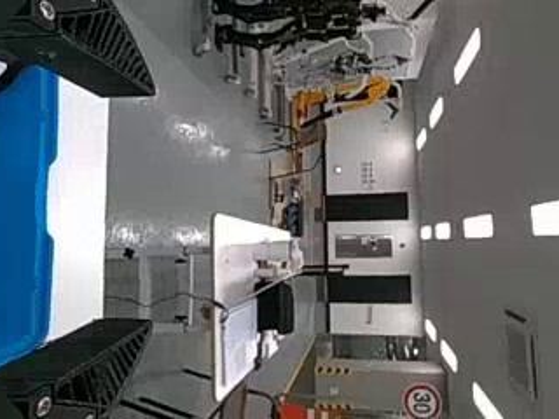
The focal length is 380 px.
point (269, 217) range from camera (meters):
4.785
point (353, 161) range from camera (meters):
8.456
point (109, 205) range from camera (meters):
1.822
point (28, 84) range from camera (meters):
0.418
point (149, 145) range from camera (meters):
2.175
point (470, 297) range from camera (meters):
5.392
